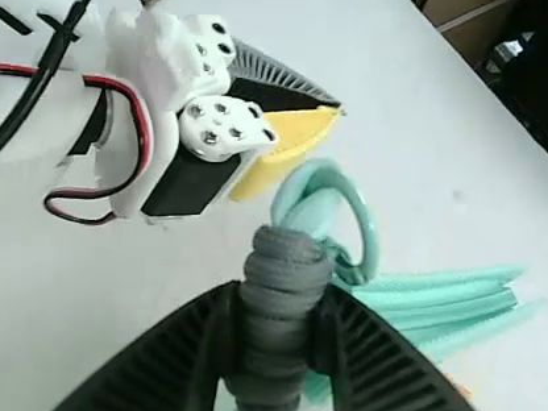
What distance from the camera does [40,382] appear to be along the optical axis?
0.31m

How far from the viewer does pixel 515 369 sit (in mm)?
387

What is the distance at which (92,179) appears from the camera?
37.7 cm

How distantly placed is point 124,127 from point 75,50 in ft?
0.09

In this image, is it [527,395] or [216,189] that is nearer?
[216,189]

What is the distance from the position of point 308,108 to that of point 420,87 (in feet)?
0.88

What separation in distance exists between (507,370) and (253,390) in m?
0.31

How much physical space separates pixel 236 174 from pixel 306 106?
2.36 inches

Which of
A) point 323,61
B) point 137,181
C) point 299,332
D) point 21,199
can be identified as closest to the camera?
point 299,332

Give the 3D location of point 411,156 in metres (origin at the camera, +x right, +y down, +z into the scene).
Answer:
(0.106, -0.038, 0.452)

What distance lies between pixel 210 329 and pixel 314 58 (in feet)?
1.27

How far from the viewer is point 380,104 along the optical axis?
1.540 feet

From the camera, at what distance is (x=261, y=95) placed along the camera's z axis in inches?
9.23

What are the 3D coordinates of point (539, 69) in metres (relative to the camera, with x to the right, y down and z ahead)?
(0.326, -0.167, 0.719)

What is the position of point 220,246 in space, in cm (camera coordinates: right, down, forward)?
(-3.4, 2.6, 37.6)

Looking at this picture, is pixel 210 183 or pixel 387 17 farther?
pixel 387 17

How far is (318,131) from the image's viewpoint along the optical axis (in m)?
0.23

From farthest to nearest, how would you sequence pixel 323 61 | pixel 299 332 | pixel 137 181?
1. pixel 323 61
2. pixel 137 181
3. pixel 299 332

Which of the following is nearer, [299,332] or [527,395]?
[299,332]

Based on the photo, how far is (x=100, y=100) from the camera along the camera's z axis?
18.4 centimetres

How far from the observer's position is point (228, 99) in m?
0.20

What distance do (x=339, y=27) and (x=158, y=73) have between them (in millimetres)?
351

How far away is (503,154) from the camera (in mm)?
476
